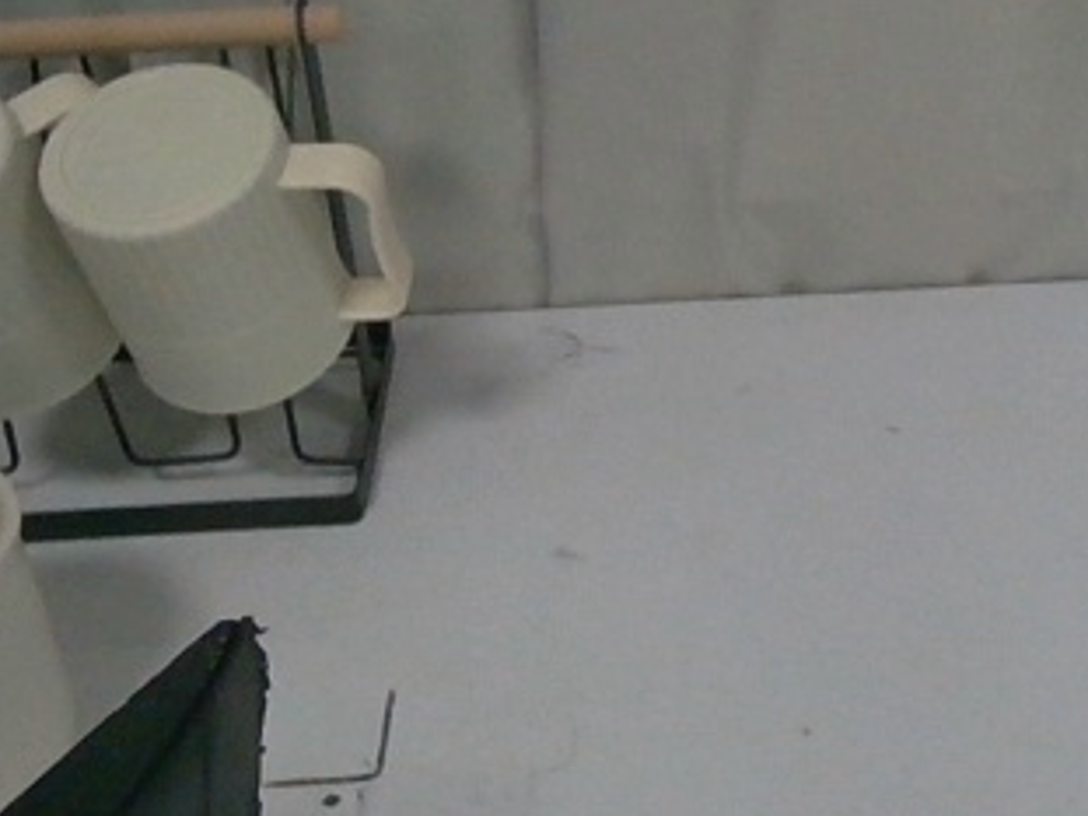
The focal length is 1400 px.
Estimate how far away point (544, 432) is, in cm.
56.6
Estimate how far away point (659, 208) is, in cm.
61.0
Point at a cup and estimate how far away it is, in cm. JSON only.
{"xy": [176, 183], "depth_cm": 42.1}
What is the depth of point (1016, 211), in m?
0.627
